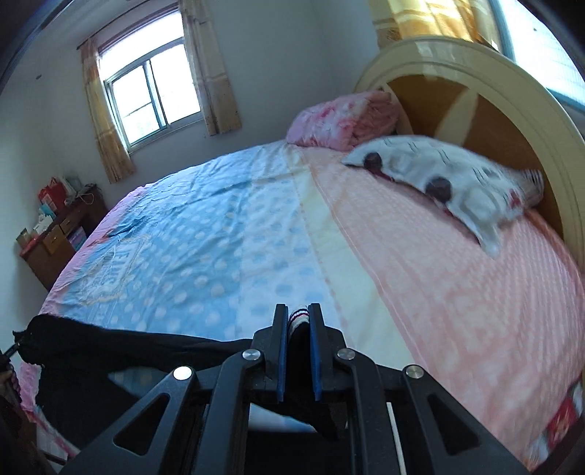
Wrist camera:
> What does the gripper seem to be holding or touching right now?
Dark, black fabric
> whether the white pillow at [450, 175] is farther from the viewer than the point at [180, 401]
Yes or no?
Yes.
> i need the depth for the point at [103, 293]
It's roughly 489 mm from the lens.
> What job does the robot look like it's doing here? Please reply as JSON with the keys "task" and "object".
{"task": "handling or spreading cloth on a bed", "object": "dark fabric"}
> How far is the point at [168, 115] from where the picture was taken?
The depth is 1749 mm.
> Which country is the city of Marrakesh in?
Morocco
> Need the farther of the spot at [344, 121] and the point at [210, 287] from the camera.
My answer is the spot at [344, 121].
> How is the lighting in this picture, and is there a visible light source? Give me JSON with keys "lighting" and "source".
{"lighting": "daylight, with overexposed window panes", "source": "windows"}
